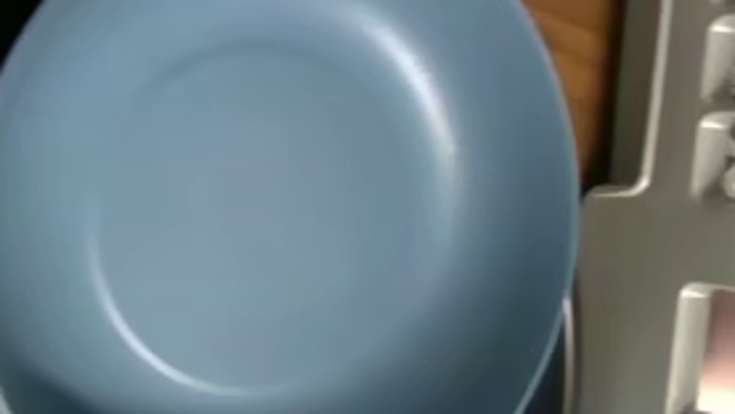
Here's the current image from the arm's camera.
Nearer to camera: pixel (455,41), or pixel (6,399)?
Pixel (6,399) is nearer.

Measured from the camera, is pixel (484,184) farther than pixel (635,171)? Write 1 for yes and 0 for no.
0

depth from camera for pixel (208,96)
Around 27.5 cm.

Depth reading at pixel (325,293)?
Close to 30.6 cm.

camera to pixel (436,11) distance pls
I'd say 28.9 cm.

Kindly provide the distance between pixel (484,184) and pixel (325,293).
Looks like 7.1 cm.

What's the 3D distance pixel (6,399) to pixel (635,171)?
roughly 26.5 cm

